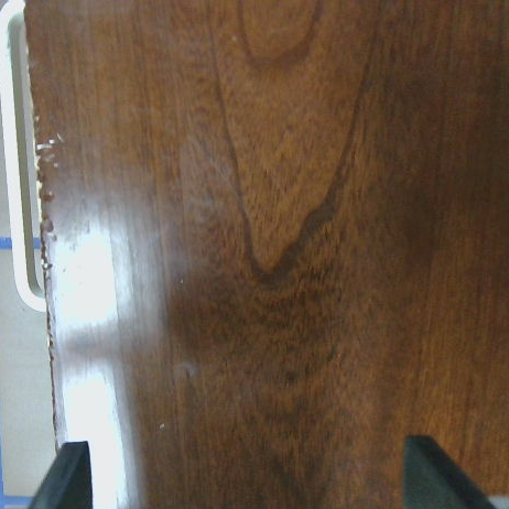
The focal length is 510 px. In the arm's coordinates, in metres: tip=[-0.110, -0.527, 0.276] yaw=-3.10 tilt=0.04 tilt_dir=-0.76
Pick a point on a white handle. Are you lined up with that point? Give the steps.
White handle: at (10, 21)
Going straight down, the gripper lands at: (236, 380)
Gap right in the image ≈ -0.113 m
Gap up in the image ≈ 0.178 m
Image right, in the arm's axes = (cos(yaw), sin(yaw)) = (cos(-3.10), sin(-3.10)) = (-0.999, -0.042)
Image up, in the arm's axes = (-sin(yaw), cos(yaw)) = (0.042, -0.999)
Move = gap right × image right + gap up × image up = -0.113 × (-0.999, -0.042) + 0.178 × (0.042, -0.999) = (0.120, -0.173) m
Goal = tip + move = (-0.110, -0.527) + (0.120, -0.173) = (0.010, -0.700) m
Length of the move = √(0.120² + (-0.173)²) = 0.211 m
Lined up (within 0.02 m)? 0.211 ≥ 0.02, so no
